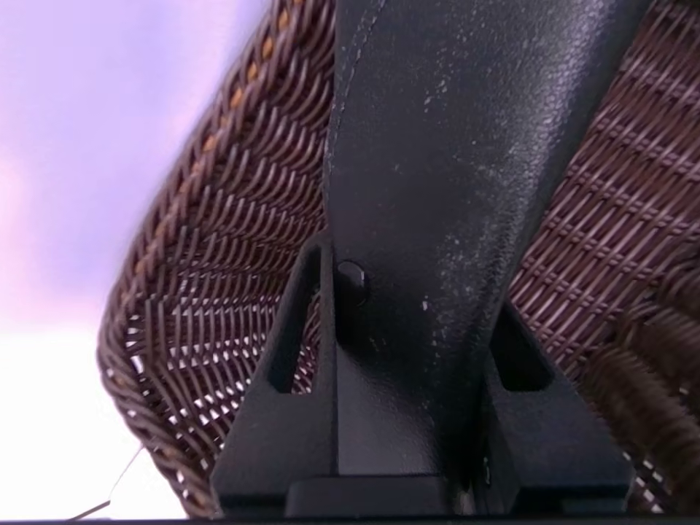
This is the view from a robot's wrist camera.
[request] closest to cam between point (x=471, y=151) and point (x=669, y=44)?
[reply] Point (x=471, y=151), it seems.
